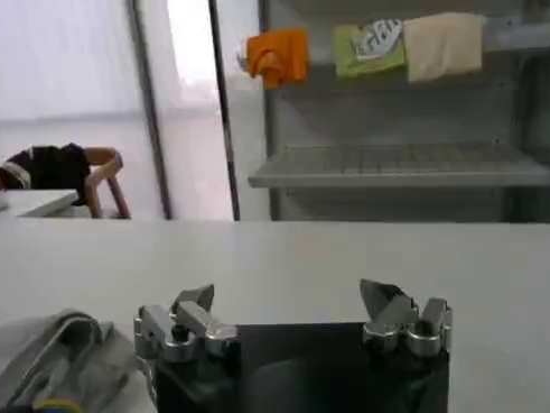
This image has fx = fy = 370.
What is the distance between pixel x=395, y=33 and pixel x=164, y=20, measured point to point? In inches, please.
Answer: 47.6
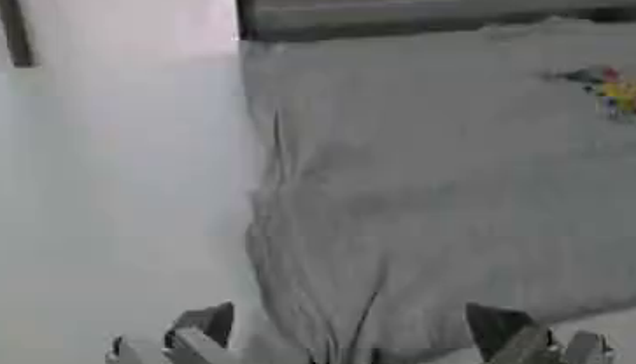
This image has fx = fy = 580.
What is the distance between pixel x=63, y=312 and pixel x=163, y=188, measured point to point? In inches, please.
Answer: 4.5
